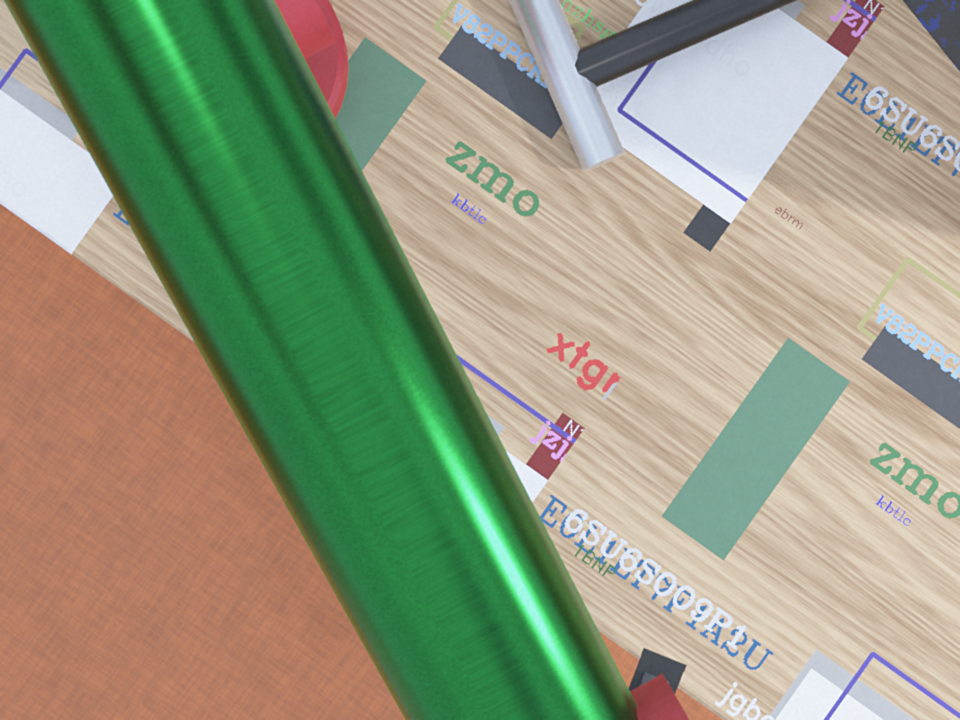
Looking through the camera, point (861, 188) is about 111.4 centimetres away.
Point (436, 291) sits 111.3 centimetres from the camera.
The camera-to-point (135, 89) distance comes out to 57.6 centimetres.
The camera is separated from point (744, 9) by 109.2 centimetres.
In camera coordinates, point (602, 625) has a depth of 110.7 centimetres.
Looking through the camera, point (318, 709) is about 194.9 centimetres away.
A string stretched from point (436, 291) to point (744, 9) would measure 24.5 centimetres.
